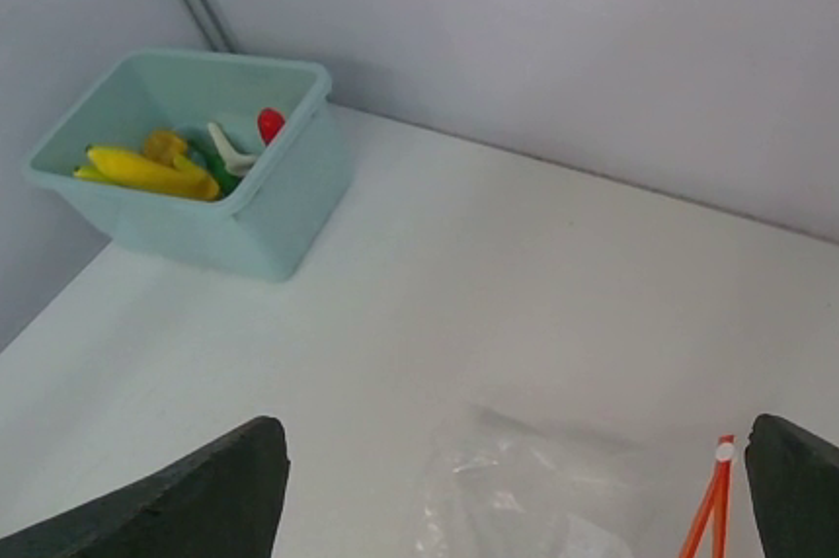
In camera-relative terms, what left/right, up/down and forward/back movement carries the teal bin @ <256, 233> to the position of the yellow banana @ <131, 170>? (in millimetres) Left 136 mm, up 67 mm, forward 22 mm.
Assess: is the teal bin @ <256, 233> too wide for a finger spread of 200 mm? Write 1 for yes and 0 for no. 1
